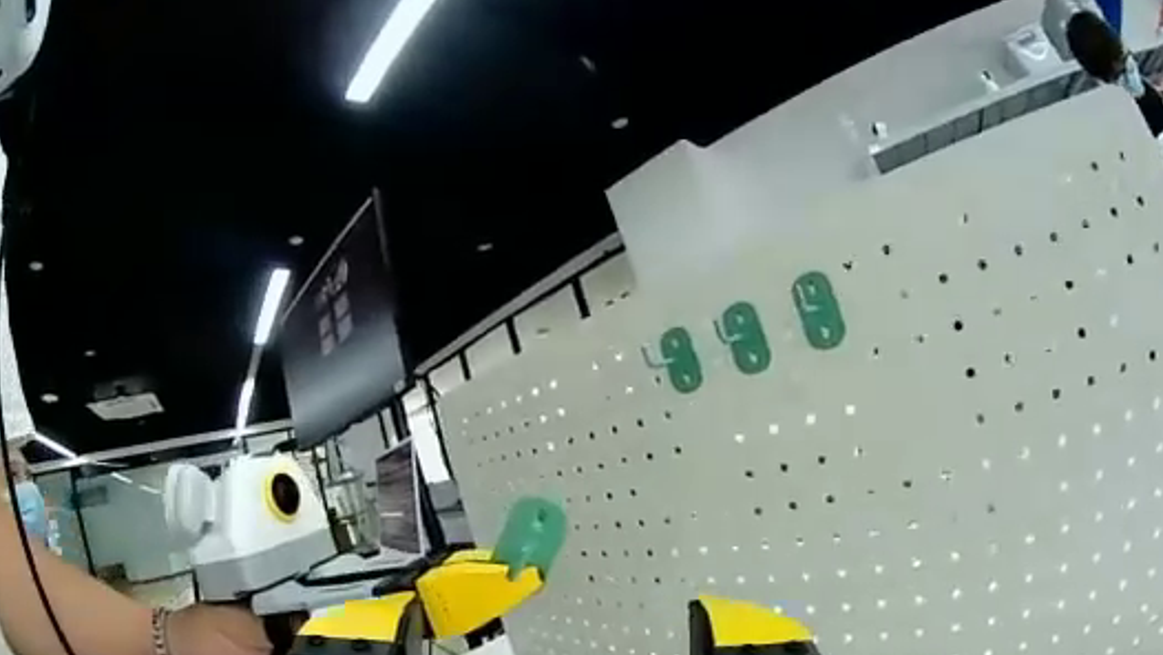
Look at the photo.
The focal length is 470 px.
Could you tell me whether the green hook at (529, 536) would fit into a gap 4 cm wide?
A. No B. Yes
B
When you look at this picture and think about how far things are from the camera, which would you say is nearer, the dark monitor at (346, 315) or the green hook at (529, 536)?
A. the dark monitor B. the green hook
B
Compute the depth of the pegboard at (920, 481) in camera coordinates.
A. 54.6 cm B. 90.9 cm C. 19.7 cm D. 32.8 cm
C
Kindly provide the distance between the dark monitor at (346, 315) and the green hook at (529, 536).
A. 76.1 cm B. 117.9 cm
A
